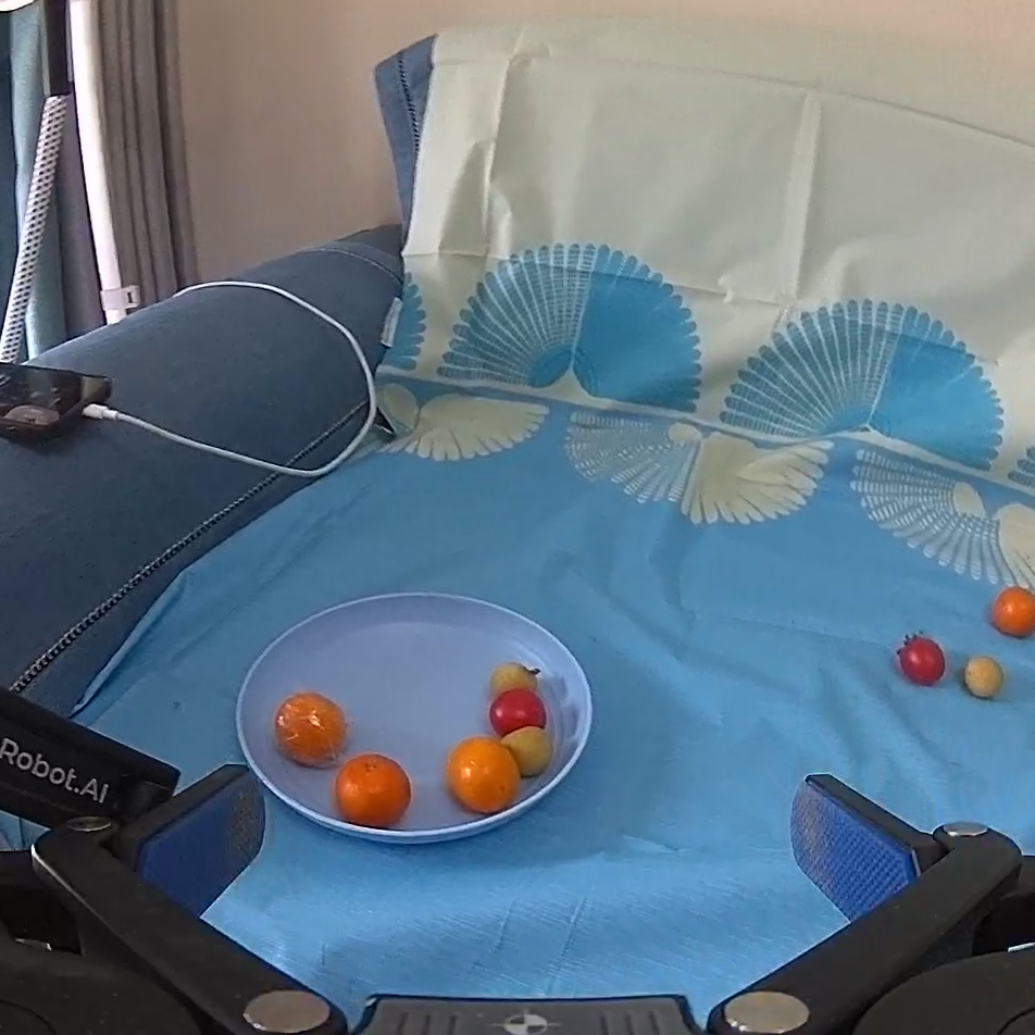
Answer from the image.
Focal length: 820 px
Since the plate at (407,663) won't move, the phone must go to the right in the image to meet it.
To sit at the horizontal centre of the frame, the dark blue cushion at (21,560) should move right.
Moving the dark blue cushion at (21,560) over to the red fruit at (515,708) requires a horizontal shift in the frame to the right.
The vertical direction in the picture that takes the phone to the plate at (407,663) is down.
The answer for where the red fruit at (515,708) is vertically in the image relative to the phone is down.
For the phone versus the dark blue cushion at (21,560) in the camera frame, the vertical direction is up.
